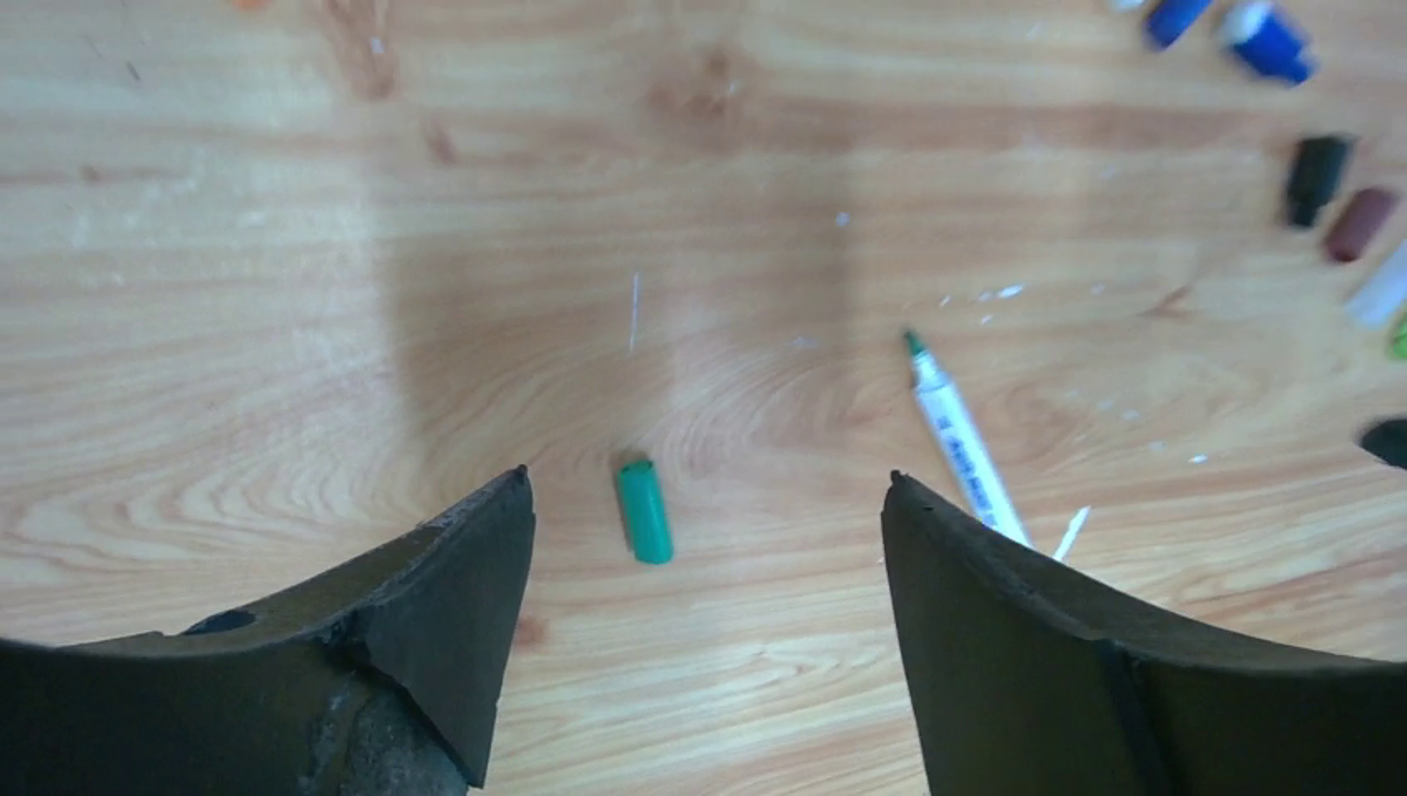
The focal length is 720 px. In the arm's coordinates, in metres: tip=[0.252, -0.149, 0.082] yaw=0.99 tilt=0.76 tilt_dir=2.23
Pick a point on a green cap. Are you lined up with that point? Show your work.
Green cap: pixel (642, 501)
Where the gripper would land if lowered straight down: (639, 421)
Error right in the picture: about 0.000 m
Error up in the picture: about -0.024 m
Picture right, in the arm's axes = (cos(yaw), sin(yaw)) = (cos(0.99), sin(0.99)) = (0.549, 0.836)
Picture up, in the arm's axes = (-sin(yaw), cos(yaw)) = (-0.836, 0.549)
Move = error right * picture right + error up * picture up = 0.000 * (0.549, 0.836) + (-0.024) * (-0.836, 0.549) = (0.020, -0.013) m
Goal = tip + move = (0.252, -0.149) + (0.020, -0.013) = (0.272, -0.162) m
Length of the move = sqrt(0.020^2 + (-0.013)^2) = 0.024 m
Lined up (within 0.02 m)? 0.024 >= 0.02, so no
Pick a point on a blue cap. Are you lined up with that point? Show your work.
Blue cap: pixel (1263, 37)
Where the gripper would land if lowered straight down: (639, 421)
Error right in the picture: about 0.213 m
Error up in the picture: about 0.127 m
Picture right, in the arm's axes = (cos(yaw), sin(yaw)) = (cos(0.99), sin(0.99)) = (0.549, 0.836)
Picture up, in the arm's axes = (-sin(yaw), cos(yaw)) = (-0.836, 0.549)
Move = error right * picture right + error up * picture up = 0.213 * (0.549, 0.836) + 0.127 * (-0.836, 0.549) = (0.011, 0.248) m
Goal = tip + move = (0.252, -0.149) + (0.011, 0.248) = (0.263, 0.099) m
Length of the move = sqrt(0.011^2 + 0.248^2) = 0.248 m
Lined up (within 0.02 m)? 0.248 >= 0.02, so no
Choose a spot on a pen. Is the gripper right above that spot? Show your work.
Pen: pixel (934, 390)
Where the gripper would land if lowered straight down: (639, 421)
Error right in the picture: about 0.100 m
Error up in the picture: about 0.007 m
Picture right, in the arm's axes = (cos(yaw), sin(yaw)) = (cos(0.99), sin(0.99)) = (0.549, 0.836)
Picture up, in the arm's axes = (-sin(yaw), cos(yaw)) = (-0.836, 0.549)
Move = error right * picture right + error up * picture up = 0.100 * (0.549, 0.836) + 0.007 * (-0.836, 0.549) = (0.049, 0.087) m
Goal = tip + move = (0.252, -0.149) + (0.049, 0.087) = (0.301, -0.062) m
Length of the move = sqrt(0.049^2 + 0.087^2) = 0.100 m
Lined up (within 0.02 m)? 0.100 >= 0.02, so no
